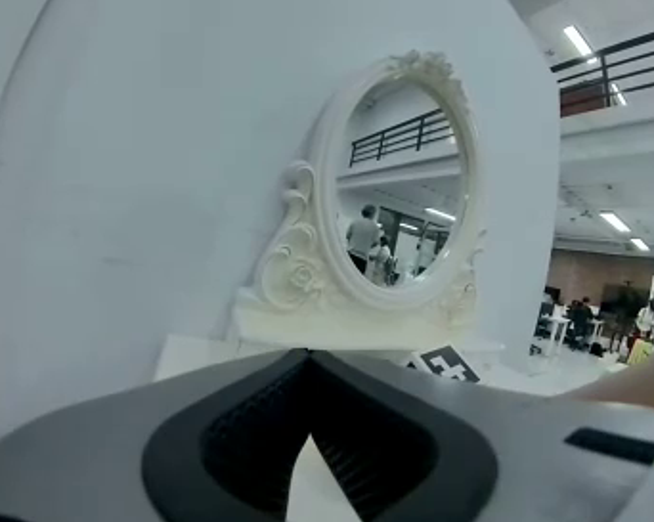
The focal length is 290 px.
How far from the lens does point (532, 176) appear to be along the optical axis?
0.999m

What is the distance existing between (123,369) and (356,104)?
81.1 centimetres

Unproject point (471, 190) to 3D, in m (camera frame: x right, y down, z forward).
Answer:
(0.441, -0.204, 0.815)

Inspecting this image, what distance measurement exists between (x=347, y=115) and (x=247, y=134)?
232mm

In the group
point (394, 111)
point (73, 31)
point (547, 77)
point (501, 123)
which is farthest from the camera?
point (547, 77)

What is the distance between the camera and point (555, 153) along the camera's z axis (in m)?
1.077

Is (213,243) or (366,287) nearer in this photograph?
(213,243)

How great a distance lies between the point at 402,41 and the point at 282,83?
1.335ft

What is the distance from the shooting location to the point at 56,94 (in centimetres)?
39.4

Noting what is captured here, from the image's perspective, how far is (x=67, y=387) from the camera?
508mm

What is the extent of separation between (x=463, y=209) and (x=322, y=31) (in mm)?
643

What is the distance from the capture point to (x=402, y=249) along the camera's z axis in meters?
0.774

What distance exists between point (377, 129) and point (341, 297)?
1.409 ft

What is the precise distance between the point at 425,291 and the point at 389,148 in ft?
1.300

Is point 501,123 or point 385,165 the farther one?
point 501,123

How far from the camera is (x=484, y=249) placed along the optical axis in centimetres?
90.0

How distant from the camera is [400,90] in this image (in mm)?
684

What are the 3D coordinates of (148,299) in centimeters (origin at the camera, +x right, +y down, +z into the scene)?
(-37.3, 9.1, 55.3)

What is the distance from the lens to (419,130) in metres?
0.740

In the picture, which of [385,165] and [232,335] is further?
[385,165]

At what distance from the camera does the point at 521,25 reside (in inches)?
36.06

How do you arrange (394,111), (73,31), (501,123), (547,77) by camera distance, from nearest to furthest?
(73,31) → (394,111) → (501,123) → (547,77)

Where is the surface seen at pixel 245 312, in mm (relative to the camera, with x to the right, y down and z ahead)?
(-165, 109, 586)
